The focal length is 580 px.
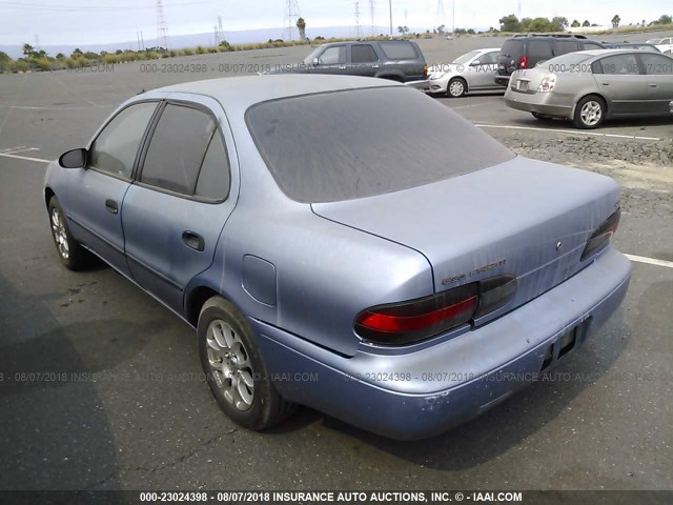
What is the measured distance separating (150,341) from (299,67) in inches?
508

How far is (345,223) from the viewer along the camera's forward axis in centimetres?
239

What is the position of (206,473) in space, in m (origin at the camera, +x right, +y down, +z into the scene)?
(-0.59, 1.00, 2.63)

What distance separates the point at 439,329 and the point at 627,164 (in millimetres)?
7007

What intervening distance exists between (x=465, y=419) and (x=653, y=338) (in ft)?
6.56

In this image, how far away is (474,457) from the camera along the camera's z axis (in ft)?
8.80

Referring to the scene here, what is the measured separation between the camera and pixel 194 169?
3.10 metres

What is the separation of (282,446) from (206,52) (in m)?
56.6

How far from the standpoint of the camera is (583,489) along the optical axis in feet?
8.13

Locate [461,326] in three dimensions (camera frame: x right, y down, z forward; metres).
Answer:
(0.49, 0.29, 2.30)

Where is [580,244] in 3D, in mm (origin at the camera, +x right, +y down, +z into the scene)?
(1151, -37, 2746)

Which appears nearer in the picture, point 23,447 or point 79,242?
point 23,447

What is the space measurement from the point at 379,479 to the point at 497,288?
3.26ft

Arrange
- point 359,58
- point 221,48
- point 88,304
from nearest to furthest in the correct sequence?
1. point 88,304
2. point 359,58
3. point 221,48

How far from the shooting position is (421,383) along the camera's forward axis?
2.16m

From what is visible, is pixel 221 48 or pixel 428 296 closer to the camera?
pixel 428 296

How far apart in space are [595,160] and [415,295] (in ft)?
23.7

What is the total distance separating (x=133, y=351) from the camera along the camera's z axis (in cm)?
368

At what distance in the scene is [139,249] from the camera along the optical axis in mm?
3500

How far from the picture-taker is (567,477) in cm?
255

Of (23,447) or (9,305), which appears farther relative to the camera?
(9,305)

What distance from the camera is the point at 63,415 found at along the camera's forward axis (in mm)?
3074

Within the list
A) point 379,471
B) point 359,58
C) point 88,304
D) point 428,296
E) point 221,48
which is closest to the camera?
point 428,296
